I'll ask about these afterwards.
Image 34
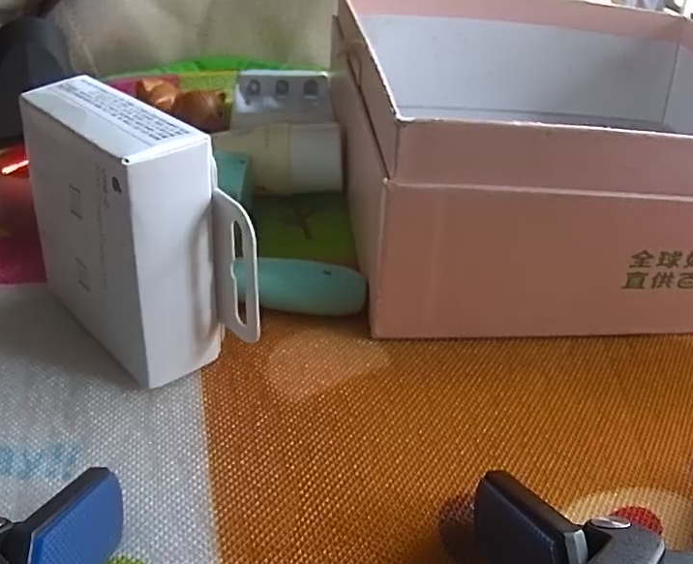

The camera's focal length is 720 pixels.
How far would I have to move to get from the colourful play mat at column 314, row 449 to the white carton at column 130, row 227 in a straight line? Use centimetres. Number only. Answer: 7.1
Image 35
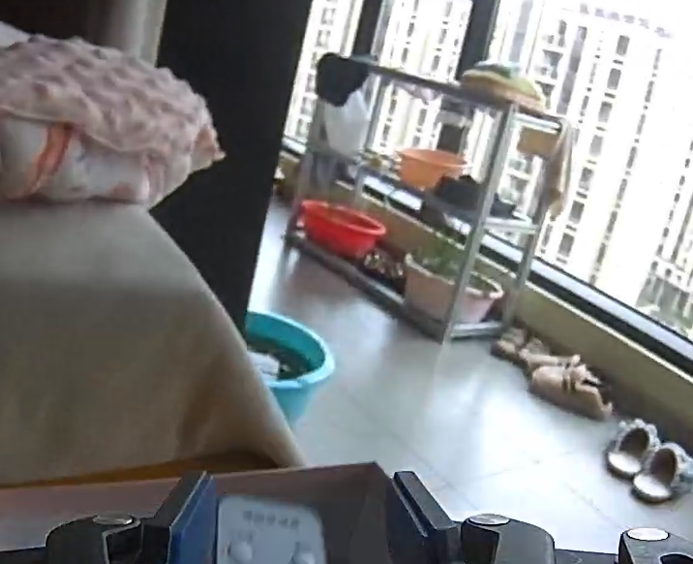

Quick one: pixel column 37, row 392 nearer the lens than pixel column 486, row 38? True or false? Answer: True.
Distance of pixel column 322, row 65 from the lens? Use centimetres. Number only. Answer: 269.8
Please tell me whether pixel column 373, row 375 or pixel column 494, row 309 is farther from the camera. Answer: pixel column 494, row 309
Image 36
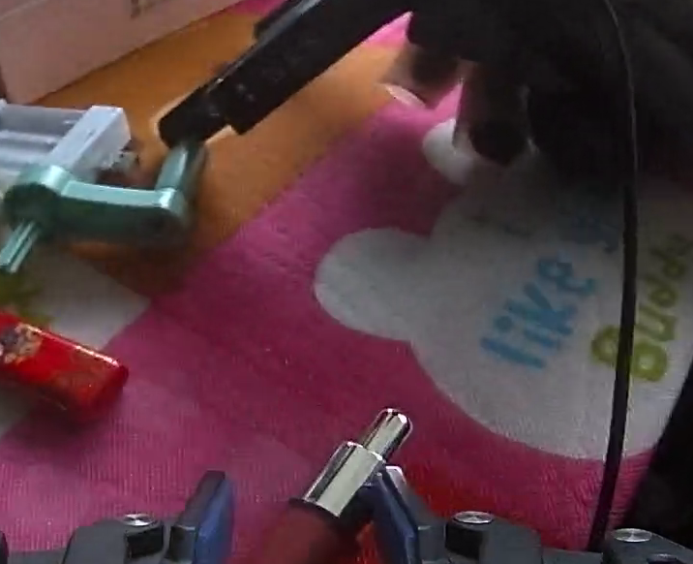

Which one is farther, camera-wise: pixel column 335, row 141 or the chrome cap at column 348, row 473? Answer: pixel column 335, row 141
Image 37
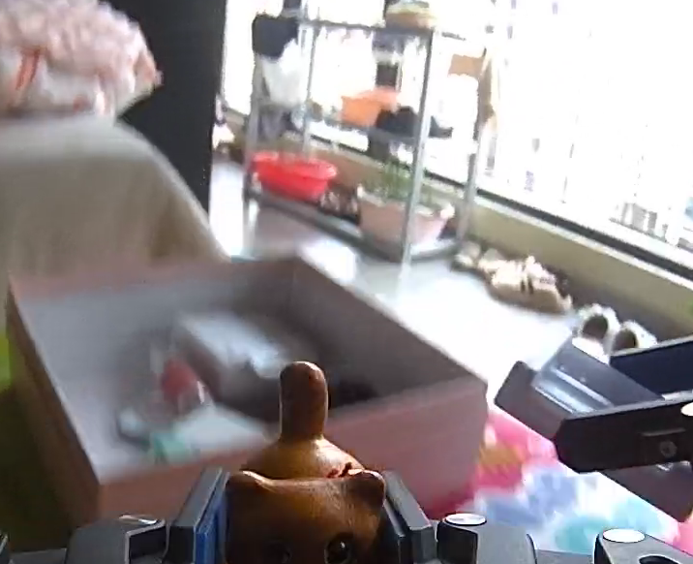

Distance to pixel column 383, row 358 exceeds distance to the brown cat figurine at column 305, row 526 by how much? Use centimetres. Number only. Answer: 30.6
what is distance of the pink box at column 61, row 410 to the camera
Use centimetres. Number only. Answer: 28.1
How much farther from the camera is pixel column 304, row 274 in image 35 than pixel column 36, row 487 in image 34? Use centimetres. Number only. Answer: 240.5
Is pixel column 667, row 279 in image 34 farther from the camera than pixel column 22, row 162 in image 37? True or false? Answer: False.
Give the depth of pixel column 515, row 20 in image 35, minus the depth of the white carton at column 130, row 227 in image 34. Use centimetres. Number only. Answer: 240.0
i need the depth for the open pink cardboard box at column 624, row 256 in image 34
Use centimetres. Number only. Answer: 20.5
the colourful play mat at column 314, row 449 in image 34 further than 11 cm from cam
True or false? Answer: True.
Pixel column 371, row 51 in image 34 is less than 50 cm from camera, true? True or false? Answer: True.
